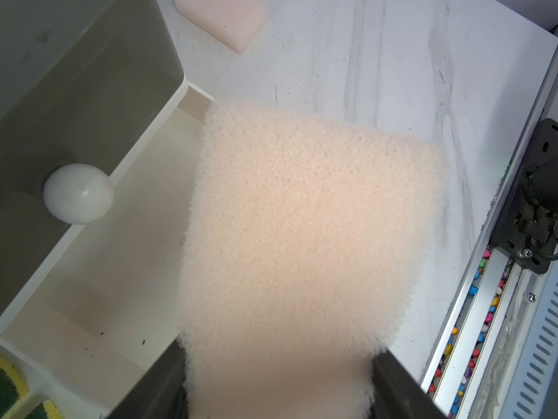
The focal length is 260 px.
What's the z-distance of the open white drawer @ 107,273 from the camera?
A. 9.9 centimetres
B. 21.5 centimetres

B

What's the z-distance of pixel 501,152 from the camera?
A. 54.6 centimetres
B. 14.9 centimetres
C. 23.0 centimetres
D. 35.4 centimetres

D

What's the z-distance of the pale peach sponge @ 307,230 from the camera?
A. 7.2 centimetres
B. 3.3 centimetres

A

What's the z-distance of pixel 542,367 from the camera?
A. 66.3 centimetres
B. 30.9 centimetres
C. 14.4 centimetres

B

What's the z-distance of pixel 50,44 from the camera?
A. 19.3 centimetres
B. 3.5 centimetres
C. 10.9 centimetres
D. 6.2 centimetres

C

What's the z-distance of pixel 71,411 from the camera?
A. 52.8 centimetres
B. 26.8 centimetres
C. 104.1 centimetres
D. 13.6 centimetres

B

